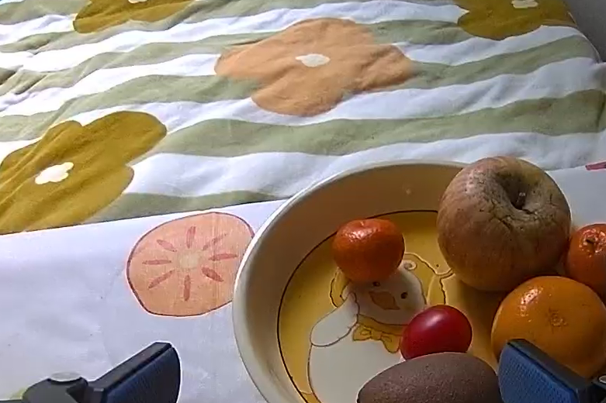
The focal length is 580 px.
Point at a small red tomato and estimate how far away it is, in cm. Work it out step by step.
Pixel: (437, 330)
Opposite edges: (402, 334), (471, 326)
Apparent size = sqrt((471 - 402)^2 + (334 - 326)^2) = 69 px
Real size: about 3.3 cm
Depth = focal length * real size / apparent size = 580 * 3.3 / 69 = 27.7 cm
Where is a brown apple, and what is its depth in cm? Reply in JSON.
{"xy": [502, 222], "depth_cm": 26.8}
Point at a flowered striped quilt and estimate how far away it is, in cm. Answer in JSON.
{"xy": [187, 85], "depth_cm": 80.3}
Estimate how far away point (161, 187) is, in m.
0.632
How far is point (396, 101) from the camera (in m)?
0.776
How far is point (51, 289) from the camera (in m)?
0.321
